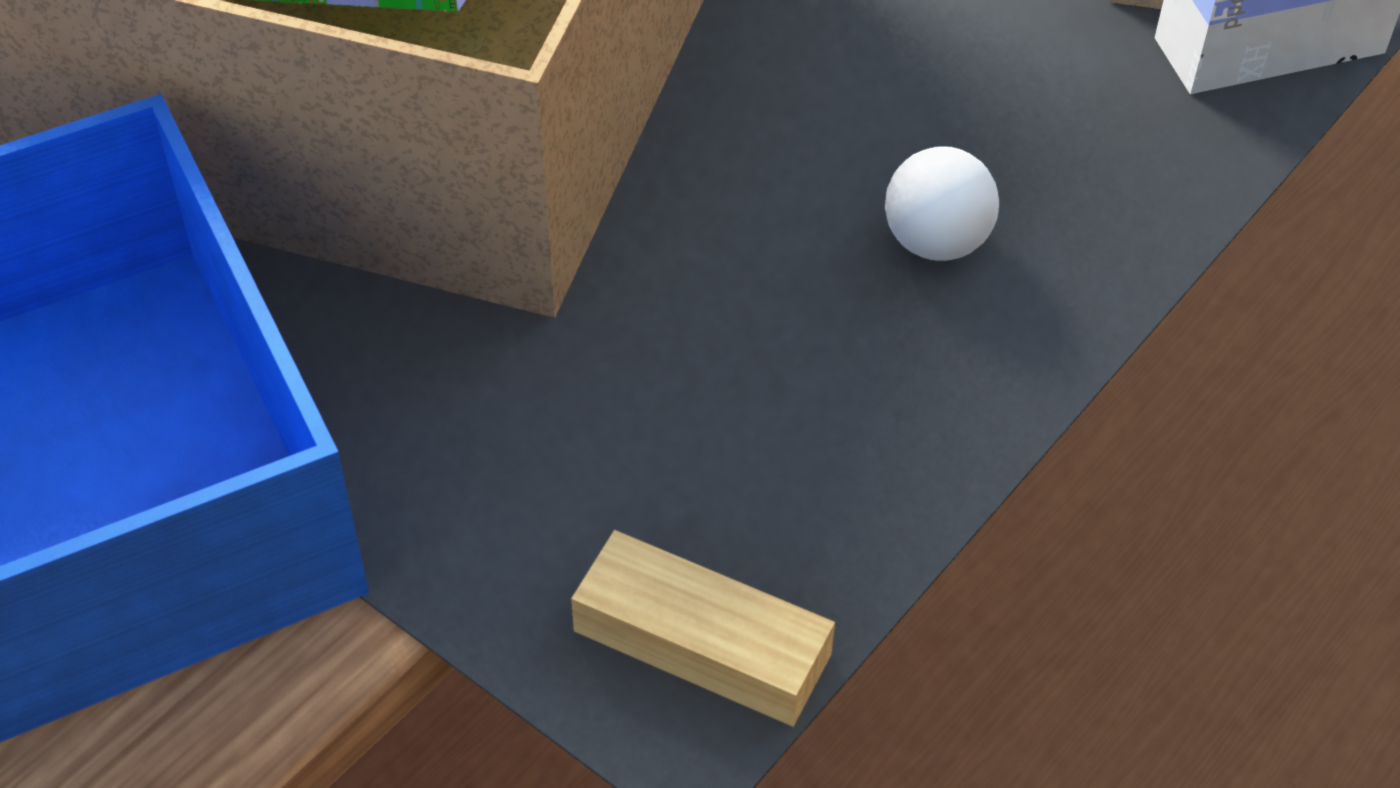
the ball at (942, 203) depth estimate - 76.1cm
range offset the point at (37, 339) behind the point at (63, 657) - 11.6cm
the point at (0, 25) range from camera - 74.2cm
